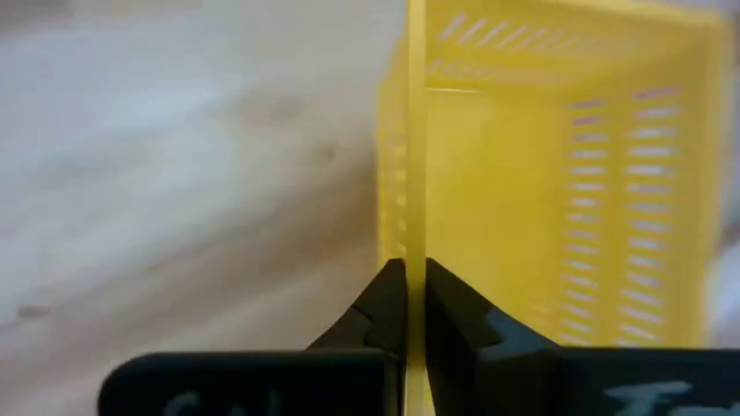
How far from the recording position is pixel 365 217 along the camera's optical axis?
7.28 inches

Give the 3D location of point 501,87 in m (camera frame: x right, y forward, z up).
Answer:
(0.056, 0.164, 0.055)

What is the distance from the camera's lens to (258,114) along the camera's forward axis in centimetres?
16.5

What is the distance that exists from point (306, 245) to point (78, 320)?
0.094m

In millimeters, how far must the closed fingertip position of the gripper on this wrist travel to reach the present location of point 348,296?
81

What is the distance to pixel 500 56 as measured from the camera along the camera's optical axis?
14.6 centimetres

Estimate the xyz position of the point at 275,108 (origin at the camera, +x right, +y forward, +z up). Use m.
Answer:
(-0.044, 0.168, 0.047)

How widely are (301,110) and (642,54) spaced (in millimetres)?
140

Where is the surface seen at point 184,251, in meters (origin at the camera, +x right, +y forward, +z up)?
(-0.080, 0.157, -0.017)

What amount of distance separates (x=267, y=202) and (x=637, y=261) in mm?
159

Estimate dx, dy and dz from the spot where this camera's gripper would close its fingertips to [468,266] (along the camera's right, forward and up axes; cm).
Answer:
(3.3, 5.9, -0.5)

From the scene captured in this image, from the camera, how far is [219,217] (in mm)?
161

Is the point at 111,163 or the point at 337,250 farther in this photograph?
the point at 337,250

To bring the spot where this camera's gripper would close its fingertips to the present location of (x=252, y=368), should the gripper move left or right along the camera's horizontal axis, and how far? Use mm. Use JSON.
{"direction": "left", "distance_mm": 22}

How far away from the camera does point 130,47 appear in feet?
0.482

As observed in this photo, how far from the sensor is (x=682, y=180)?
14.0 centimetres

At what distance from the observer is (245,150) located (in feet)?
0.537

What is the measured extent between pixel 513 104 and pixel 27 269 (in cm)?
20.7

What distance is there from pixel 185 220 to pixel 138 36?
0.076 m

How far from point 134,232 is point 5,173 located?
0.046 m

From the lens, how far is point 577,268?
17.4 cm

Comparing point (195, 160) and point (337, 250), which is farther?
point (337, 250)

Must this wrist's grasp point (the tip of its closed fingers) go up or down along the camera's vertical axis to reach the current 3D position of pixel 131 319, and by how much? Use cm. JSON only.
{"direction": "down", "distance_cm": 2.5}

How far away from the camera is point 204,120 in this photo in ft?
0.517
